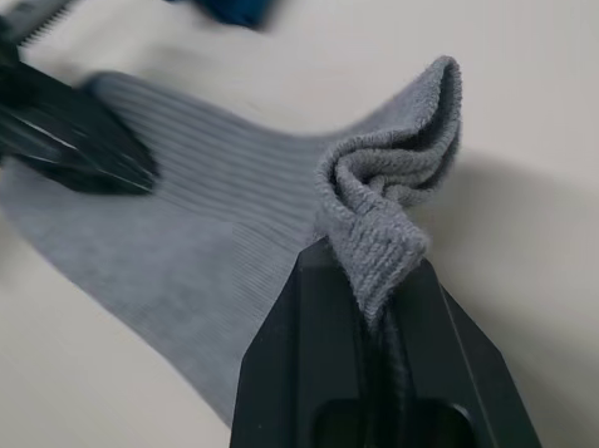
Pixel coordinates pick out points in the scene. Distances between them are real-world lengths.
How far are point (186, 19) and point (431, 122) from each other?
19.3 centimetres

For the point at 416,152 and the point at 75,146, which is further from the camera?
the point at 75,146

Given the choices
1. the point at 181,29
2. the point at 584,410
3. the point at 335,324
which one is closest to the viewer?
the point at 335,324

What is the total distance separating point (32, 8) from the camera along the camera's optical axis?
19.7cm

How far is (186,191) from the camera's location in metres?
0.167

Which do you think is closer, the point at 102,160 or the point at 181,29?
the point at 102,160

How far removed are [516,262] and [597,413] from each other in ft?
0.119

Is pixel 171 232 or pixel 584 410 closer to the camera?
pixel 584 410

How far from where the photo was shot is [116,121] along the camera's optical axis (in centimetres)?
18.4

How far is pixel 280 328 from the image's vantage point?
0.220 feet

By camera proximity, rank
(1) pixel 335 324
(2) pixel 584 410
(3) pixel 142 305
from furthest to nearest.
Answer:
(3) pixel 142 305
(2) pixel 584 410
(1) pixel 335 324

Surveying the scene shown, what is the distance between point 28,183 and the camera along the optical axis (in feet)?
0.658

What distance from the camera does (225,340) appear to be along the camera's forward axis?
0.129m

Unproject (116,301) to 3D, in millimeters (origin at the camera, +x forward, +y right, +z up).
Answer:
(157, -58, -24)

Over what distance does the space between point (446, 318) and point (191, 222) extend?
0.108 m

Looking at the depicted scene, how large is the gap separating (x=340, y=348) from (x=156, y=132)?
143 mm

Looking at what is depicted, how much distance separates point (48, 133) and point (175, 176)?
0.049m

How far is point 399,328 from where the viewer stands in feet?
0.211

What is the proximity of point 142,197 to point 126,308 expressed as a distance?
0.134ft

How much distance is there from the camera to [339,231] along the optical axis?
0.244 ft

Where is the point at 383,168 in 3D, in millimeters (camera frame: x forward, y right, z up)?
(85, 15, 10)

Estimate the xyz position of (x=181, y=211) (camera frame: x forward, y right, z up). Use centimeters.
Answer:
(16.3, -3.9, 0.4)

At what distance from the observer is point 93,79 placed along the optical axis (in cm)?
20.4
